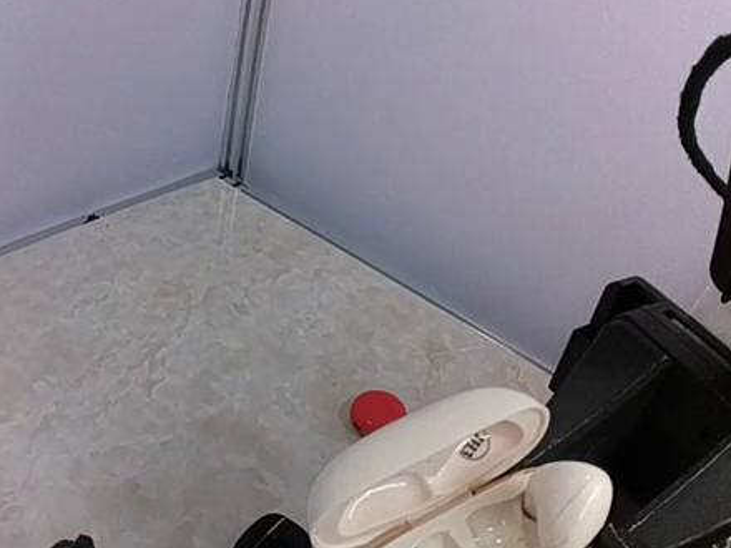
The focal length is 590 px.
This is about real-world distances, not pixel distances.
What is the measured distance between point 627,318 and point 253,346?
1.455 feet

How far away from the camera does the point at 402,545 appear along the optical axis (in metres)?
0.102

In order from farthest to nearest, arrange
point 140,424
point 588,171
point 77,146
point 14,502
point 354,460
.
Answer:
point 77,146 → point 588,171 → point 140,424 → point 14,502 → point 354,460

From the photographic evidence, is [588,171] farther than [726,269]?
Yes

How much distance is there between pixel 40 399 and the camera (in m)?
0.434

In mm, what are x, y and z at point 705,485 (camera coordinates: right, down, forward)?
(75, 46, 109)

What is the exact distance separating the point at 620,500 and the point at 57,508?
1.231 ft

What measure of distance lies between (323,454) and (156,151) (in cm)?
49.1

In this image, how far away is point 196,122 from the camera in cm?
78.6

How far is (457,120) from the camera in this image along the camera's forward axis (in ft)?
2.162

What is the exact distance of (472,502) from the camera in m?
0.108

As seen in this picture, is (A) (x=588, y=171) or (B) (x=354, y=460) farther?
(A) (x=588, y=171)

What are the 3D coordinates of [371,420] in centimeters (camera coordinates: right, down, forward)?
(0.5, 12.3, 48.4)

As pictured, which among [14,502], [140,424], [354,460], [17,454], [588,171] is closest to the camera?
[354,460]

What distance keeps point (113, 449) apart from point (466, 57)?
0.532m

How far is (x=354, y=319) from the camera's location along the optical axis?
0.621m

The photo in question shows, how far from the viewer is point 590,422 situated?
0.415 feet

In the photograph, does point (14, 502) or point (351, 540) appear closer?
point (351, 540)

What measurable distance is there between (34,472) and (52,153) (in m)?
0.392

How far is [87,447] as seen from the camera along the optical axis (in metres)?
0.409

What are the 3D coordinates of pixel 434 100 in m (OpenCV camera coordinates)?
(0.082, -0.203, 0.667)

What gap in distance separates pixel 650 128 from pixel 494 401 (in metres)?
0.532

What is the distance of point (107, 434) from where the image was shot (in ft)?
1.396
